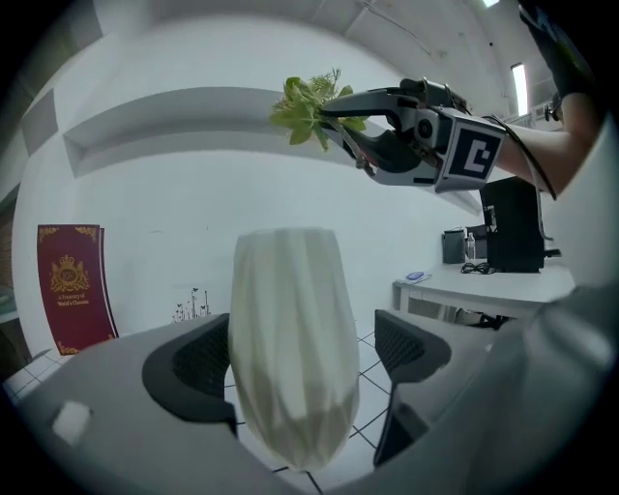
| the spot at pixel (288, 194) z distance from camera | 20.0 inches |
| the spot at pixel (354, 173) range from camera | 24.9 inches |
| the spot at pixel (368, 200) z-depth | 25.6 inches |
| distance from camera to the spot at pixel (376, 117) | 20.3 inches |
